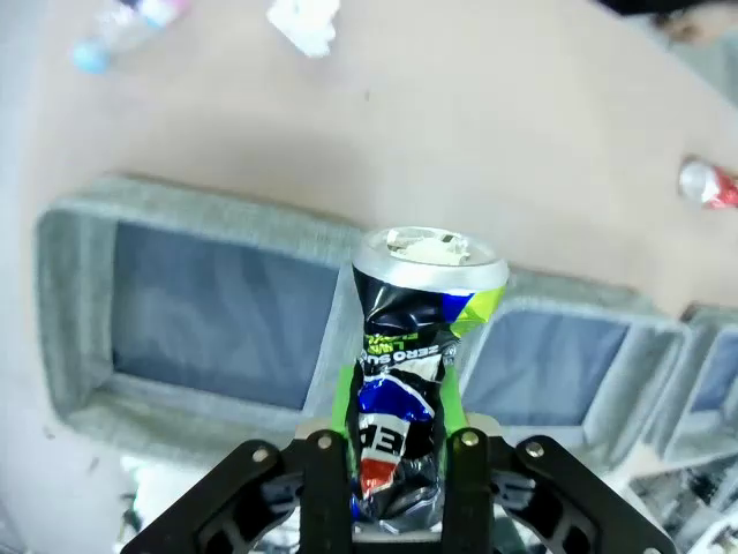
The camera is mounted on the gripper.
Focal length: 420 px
<question>How much is the distance from point (91, 144) to the dark can at (424, 312) (cm)? Tell me briefly.</question>
<answer>Estimated: 33.4cm.</answer>
<question>I want the one farther from the camera, the dark can at (424, 312) or point (34, 206). Answer in a sentence.</question>
<answer>The farther one is point (34, 206).</answer>
<question>Give me the depth of point (428, 59). Answer in cm. Tell me briefly.</question>
<answer>Looks like 30.9cm.</answer>
<question>Work out how far point (321, 49) is from point (370, 139). Answer in cm. Answer in a sentence.</question>
<answer>It's about 8.5cm.</answer>
<question>Camera distance of point (91, 144) (cm)? Tell me briefly.</question>
<answer>Roughly 28.9cm.</answer>
<question>How far does point (370, 139) lie from the point of view of this shot (cm)? Answer in a sentence.</question>
<answer>The camera is 32.8cm from point (370, 139).</answer>
<question>Which lies at the greater depth: point (572, 212) or point (92, 290)? Answer in a sentence.</question>
<answer>Point (572, 212) is farther.</answer>
<question>how far away is point (321, 49) from the camera in this shot
Answer in cm. Answer in a sentence.</question>
<answer>Point (321, 49) sits about 28.8cm away.</answer>
